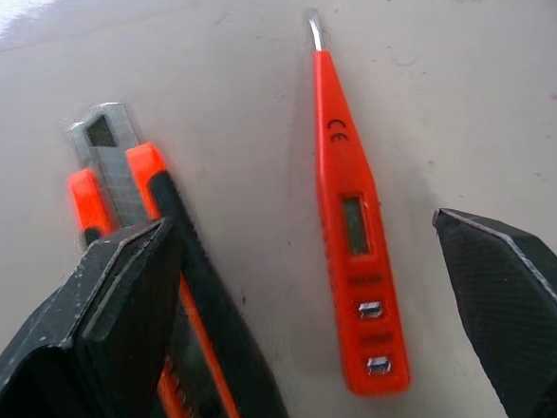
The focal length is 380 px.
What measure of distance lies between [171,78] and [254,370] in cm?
9.2

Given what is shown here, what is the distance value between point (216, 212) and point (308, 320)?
4.0 centimetres

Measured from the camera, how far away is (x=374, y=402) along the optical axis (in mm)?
97

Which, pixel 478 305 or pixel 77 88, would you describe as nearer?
pixel 478 305

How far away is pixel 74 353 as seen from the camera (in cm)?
5.4

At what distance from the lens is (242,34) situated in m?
0.124

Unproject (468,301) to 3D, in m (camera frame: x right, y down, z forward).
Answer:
(0.043, 0.021, 0.084)

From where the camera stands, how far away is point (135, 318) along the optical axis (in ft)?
0.213

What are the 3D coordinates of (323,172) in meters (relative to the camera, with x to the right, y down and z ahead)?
(0.012, -0.010, 0.106)

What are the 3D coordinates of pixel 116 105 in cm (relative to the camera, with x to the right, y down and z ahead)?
(-5.1, -3.3, 11.7)

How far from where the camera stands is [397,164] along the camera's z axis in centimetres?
11.4

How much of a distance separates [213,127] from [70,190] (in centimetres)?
4.6

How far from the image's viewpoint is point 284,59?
0.401 ft

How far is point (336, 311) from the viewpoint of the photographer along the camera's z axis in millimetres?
99

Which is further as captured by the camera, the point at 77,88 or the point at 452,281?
the point at 77,88

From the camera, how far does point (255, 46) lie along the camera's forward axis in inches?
4.85

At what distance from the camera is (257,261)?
10.6cm

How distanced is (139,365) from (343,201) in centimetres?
6.4

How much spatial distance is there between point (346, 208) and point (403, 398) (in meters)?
0.052
